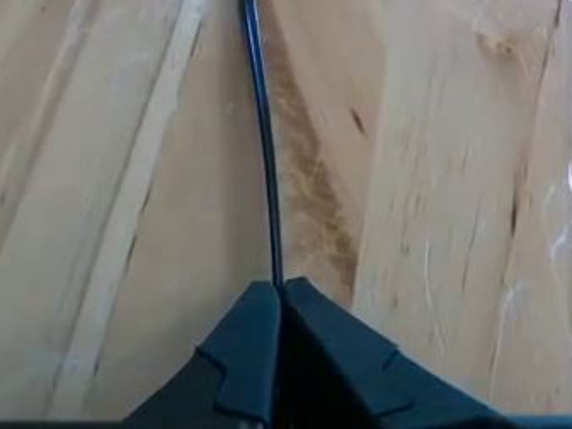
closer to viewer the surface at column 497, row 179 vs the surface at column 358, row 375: The surface at column 358, row 375.
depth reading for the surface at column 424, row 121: 12.8 cm.
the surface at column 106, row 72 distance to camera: 12.5 cm.
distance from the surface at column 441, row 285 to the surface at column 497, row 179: 2.8 cm.
